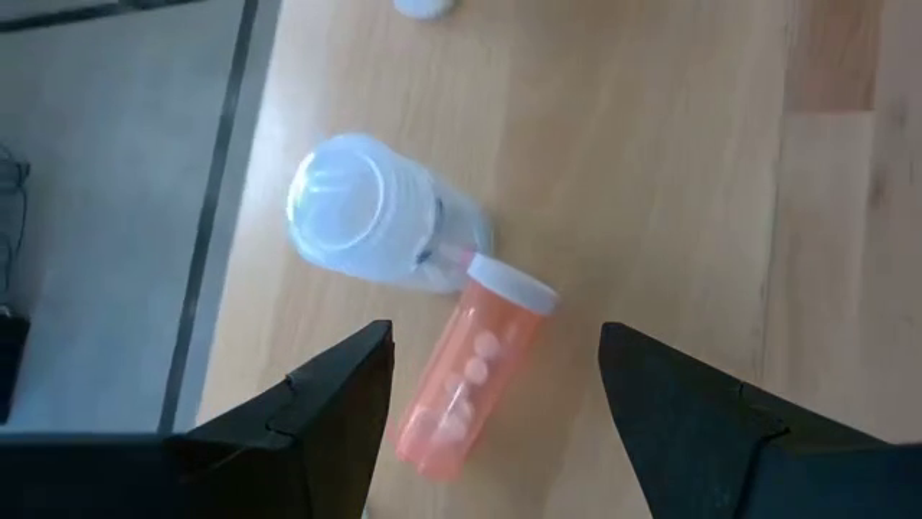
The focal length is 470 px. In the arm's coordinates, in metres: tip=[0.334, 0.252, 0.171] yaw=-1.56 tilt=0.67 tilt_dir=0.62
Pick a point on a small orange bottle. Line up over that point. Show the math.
Small orange bottle: at (455, 395)
Where the gripper would land: (547, 346)
Gap right in the picture ≈ -0.025 m
Gap up in the picture ≈ -0.015 m
Picture right, in the arm's axes = (cos(yaw), sin(yaw)) = (cos(-1.56), sin(-1.56)) = (0.011, -1.000)
Picture up, in the arm's axes = (-sin(yaw), cos(yaw)) = (1.000, 0.011)
Move = gap right × picture right + gap up × picture up = -0.025 × (0.011, -1.000) + (-0.015) × (1.000, 0.011) = (-0.015, 0.025) m
Goal = tip + move = (0.334, 0.252) + (-0.015, 0.025) = (0.319, 0.277) m
Length of the move = √((-0.015)² + 0.025²) = 0.029 m
Lined up to begin with (within 0.02 m)? 0.029 ≥ 0.02, so no
